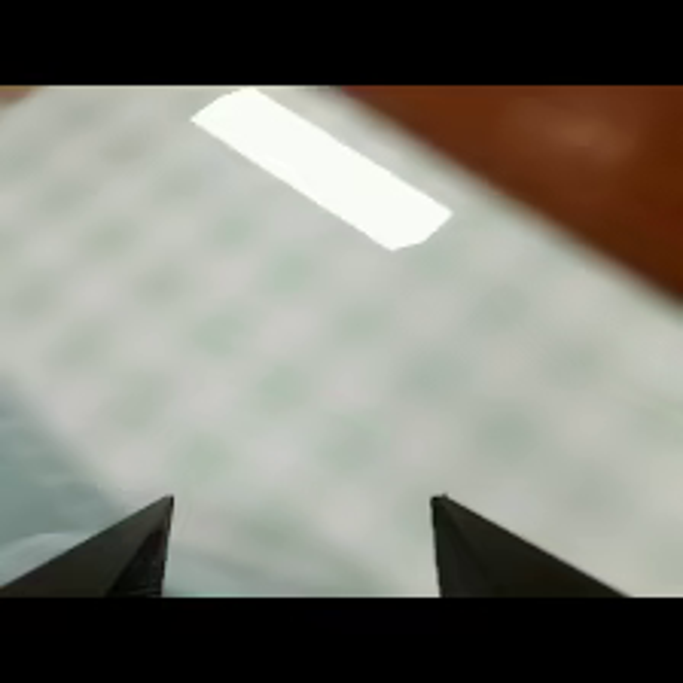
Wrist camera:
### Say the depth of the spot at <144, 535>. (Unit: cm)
16.5 cm

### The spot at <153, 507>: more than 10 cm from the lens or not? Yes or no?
Yes

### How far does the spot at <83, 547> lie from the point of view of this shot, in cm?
15.4 cm

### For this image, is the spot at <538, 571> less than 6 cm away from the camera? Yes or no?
No

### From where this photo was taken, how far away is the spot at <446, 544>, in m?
0.181 m

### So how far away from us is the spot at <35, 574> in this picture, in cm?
14.0 cm

